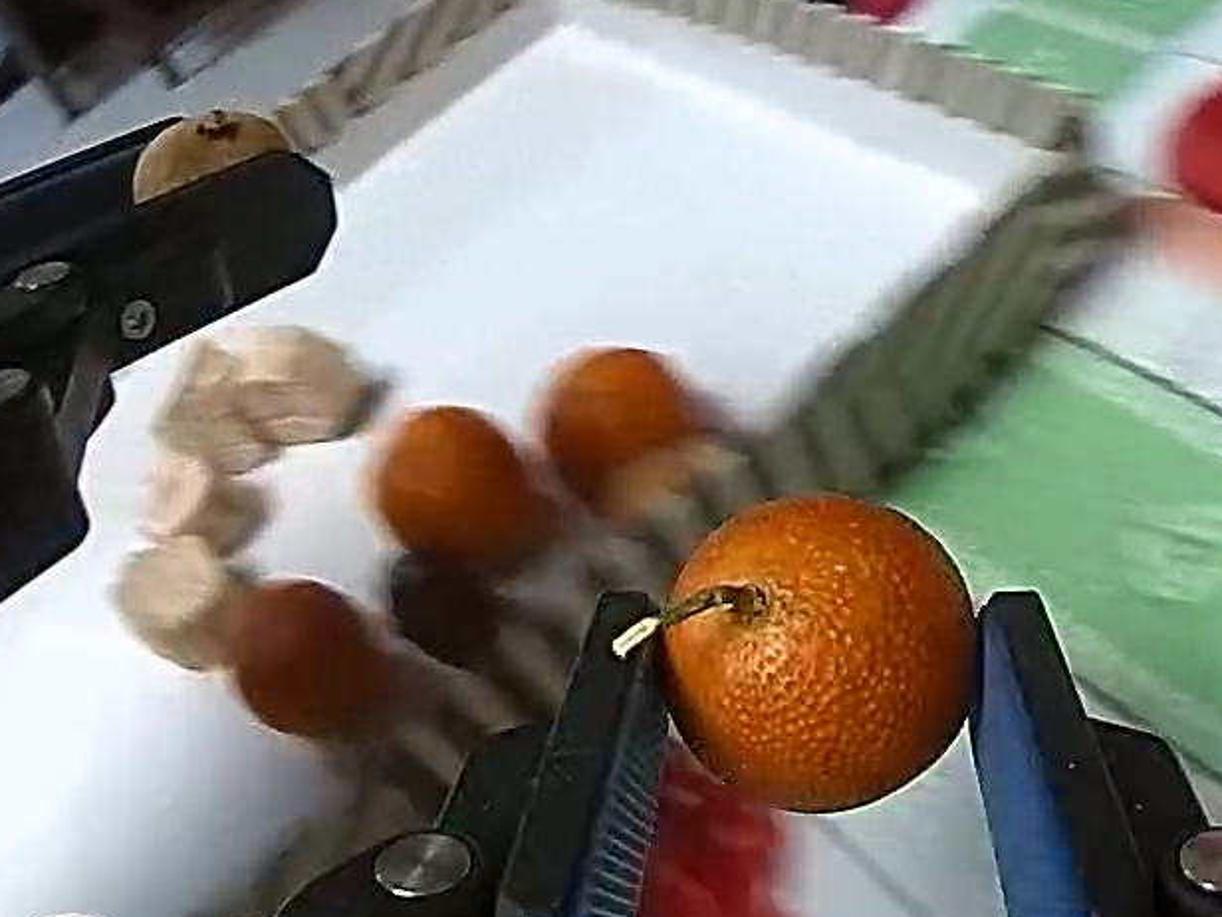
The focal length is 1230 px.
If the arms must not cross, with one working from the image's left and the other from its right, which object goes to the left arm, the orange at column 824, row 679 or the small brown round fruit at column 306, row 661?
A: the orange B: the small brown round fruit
B: the small brown round fruit
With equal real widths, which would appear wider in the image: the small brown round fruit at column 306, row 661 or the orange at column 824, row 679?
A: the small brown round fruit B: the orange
B: the orange
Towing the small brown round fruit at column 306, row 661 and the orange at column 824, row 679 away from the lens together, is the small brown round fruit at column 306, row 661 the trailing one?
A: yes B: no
B: no
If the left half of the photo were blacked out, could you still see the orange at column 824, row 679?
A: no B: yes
B: yes
